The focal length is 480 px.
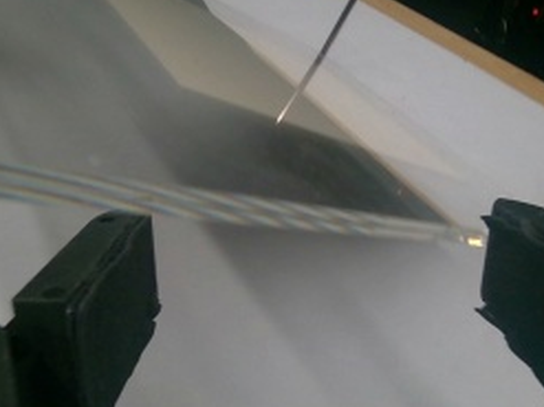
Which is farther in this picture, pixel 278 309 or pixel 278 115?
pixel 278 115

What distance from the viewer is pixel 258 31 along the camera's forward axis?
424mm

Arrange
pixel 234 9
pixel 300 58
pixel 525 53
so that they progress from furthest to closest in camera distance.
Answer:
1. pixel 525 53
2. pixel 234 9
3. pixel 300 58

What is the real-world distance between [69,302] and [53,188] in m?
0.20

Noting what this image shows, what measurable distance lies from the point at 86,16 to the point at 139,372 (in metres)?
0.32

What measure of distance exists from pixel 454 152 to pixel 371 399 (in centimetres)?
20.0

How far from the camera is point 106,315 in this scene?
0.244 feet

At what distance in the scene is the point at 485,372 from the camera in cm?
20.1

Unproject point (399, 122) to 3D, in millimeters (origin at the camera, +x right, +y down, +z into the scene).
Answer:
(92, -59, 344)

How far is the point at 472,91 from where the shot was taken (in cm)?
40.4

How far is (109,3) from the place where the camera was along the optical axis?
16.40 inches

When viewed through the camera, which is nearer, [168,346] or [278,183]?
[168,346]

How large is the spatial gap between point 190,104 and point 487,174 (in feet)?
0.66

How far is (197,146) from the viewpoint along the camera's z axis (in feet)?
0.94

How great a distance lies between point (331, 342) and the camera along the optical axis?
200 millimetres

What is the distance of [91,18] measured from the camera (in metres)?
0.39

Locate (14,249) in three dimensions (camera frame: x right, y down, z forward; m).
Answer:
(-0.113, 0.020, 0.209)

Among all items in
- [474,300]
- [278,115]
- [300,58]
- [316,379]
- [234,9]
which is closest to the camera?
[316,379]

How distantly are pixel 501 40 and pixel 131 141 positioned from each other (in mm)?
1883

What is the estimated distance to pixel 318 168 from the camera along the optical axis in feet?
0.94

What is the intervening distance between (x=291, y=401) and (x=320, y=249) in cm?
8.0

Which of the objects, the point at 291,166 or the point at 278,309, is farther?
the point at 291,166

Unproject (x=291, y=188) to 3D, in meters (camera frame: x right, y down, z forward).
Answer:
(0.011, -0.009, 0.270)
